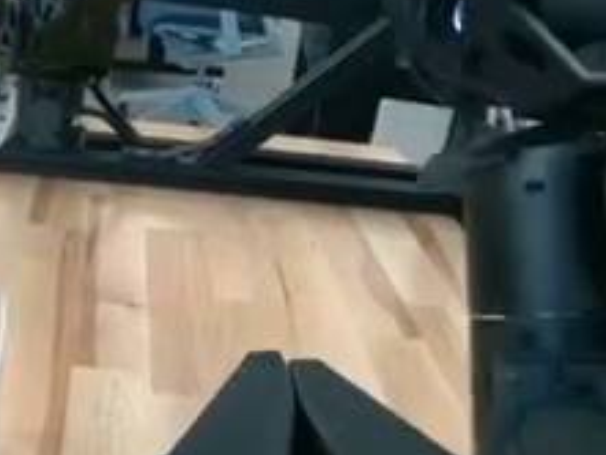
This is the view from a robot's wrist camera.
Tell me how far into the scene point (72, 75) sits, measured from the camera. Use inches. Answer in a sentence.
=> From where the picture was taken, point (72, 75) is about 26.9 in away.
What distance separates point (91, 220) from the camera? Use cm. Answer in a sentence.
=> Relative to the camera, point (91, 220) sits at a depth of 71.3 cm.
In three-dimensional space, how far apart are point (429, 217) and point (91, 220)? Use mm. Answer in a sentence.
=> The vector from point (429, 217) to point (91, 220) has a length of 321 mm.
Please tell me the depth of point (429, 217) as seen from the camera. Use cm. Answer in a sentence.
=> The estimated depth of point (429, 217) from the camera is 85.4 cm.
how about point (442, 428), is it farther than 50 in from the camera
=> no
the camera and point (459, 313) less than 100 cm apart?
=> yes
